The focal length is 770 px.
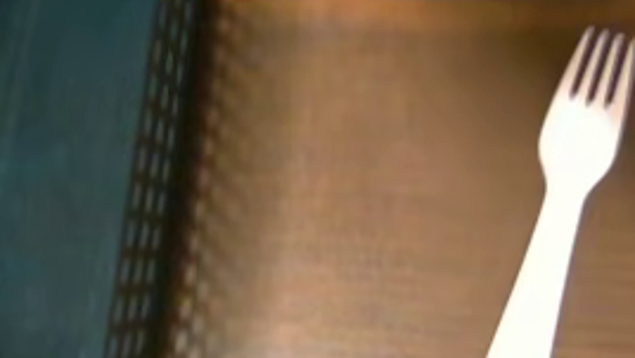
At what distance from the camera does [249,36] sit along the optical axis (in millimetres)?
303

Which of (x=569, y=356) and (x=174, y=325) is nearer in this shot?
(x=569, y=356)

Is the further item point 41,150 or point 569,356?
point 41,150

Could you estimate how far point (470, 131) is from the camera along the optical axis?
0.940 feet

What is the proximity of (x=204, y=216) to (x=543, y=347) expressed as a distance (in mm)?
130

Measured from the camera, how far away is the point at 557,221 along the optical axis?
27.6 cm

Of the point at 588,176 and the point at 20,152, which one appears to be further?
the point at 20,152

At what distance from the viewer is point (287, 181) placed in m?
0.294

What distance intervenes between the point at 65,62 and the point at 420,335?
17.5 cm

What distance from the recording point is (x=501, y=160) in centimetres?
28.4

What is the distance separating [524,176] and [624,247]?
0.041 m

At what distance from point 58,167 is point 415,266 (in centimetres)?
14.5

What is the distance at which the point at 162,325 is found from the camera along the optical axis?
0.962 feet

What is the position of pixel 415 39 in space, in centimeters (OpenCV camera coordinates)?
(3.7, -5.4, 29.3)

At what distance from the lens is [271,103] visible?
298 mm

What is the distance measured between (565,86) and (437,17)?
0.174 ft

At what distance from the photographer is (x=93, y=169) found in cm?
30.0

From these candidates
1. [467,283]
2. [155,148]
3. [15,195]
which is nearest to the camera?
[155,148]

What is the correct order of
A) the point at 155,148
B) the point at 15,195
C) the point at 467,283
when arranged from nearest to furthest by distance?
the point at 155,148 → the point at 467,283 → the point at 15,195

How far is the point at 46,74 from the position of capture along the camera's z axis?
0.308 meters

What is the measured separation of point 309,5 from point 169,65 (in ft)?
0.221

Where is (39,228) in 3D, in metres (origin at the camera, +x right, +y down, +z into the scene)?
(-0.111, 0.020, 0.300)

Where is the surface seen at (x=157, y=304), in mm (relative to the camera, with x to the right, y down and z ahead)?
(-59, 46, 283)
